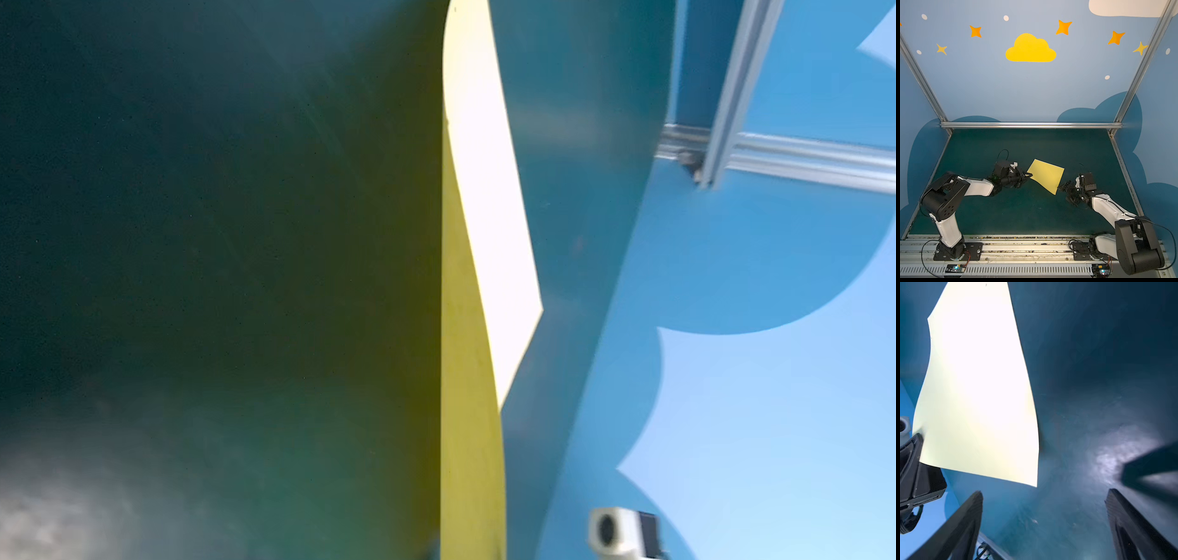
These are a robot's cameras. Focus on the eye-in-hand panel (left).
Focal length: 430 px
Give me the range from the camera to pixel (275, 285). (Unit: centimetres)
10.8 cm.
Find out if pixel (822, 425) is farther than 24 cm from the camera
yes
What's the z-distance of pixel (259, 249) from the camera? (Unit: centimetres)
About 10.3 cm.
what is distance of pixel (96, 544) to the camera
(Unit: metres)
Approximately 0.083 m.
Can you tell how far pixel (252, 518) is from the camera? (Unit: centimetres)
That's 11.1 cm.
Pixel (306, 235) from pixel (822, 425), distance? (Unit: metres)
About 0.599 m, straight-line.
